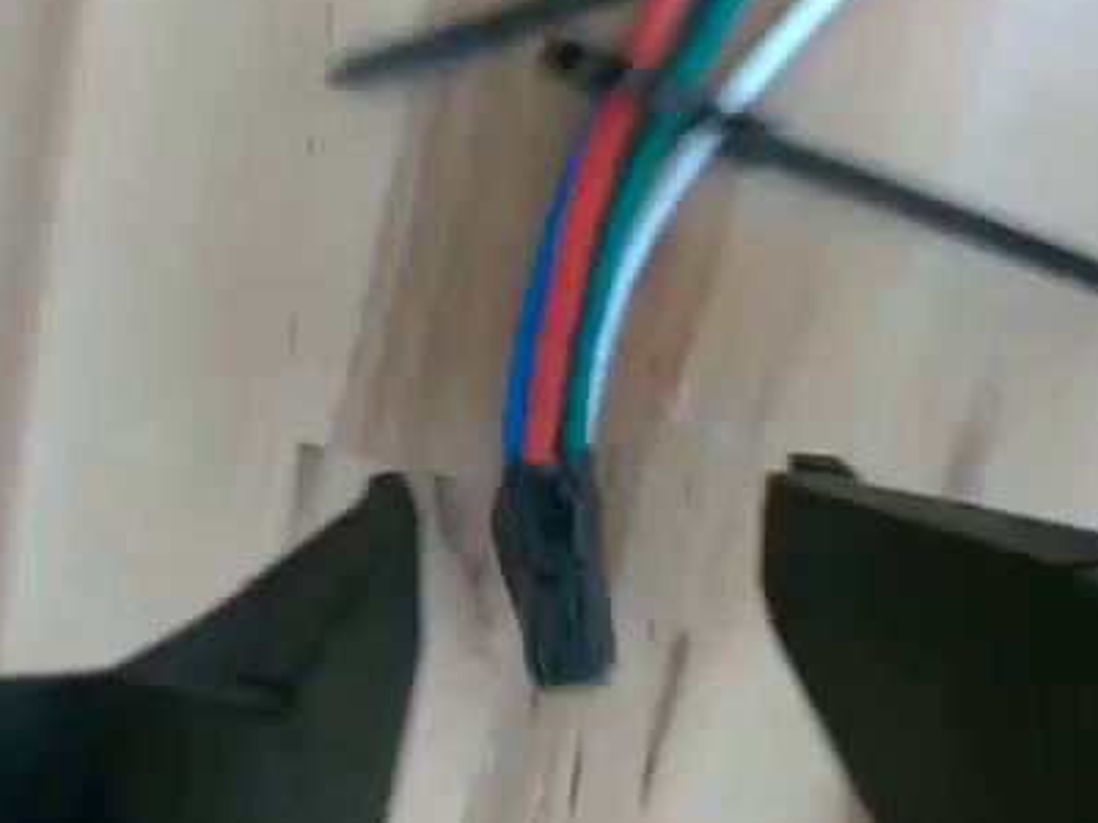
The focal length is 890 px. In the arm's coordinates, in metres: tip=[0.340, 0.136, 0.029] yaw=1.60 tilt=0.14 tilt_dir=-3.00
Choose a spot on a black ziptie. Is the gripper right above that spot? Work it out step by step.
Black ziptie: pixel (738, 127)
Going straight down, the gripper lands at: (575, 427)
Gap right in the picture ≈ 0.023 m
Gap up in the picture ≈ 0.044 m
Picture right, in the arm's axes = (cos(yaw), sin(yaw)) = (cos(1.60), sin(1.60)) = (-0.029, 1.000)
Picture up, in the arm's axes = (-sin(yaw), cos(yaw)) = (-1.000, -0.029)
Move = gap right · picture right + gap up · picture up = 0.023 · (-0.029, 1.000) + 0.044 · (-1.000, -0.029) = (-0.045, 0.022) m
Goal = tip + move = (0.340, 0.136) + (-0.045, 0.022) = (0.295, 0.158) m
Distance to move = √((-0.045)² + 0.022²) = 0.050 m
Lined up (within 0.02 m)? 0.050 ≥ 0.02, so no
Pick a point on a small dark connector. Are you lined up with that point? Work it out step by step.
Small dark connector: pixel (557, 571)
Going straight down, the gripper lands at: (575, 427)
Gap right in the picture ≈ -0.003 m
Gap up in the picture ≈ -0.023 m
Picture right, in the arm's axes = (cos(yaw), sin(yaw)) = (cos(1.60), sin(1.60)) = (-0.029, 1.000)
Picture up, in the arm's axes = (-sin(yaw), cos(yaw)) = (-1.000, -0.029)
Move = gap right · picture right + gap up · picture up = -0.003 · (-0.029, 1.000) + (-0.023) · (-1.000, -0.029) = (0.023, -0.002) m
Goal = tip + move = (0.340, 0.136) + (0.023, -0.002) = (0.363, 0.134) m
Distance to move = √(0.023² + (-0.002)²) = 0.023 m
Lined up (within 0.02 m)? 0.023 ≥ 0.02, so no
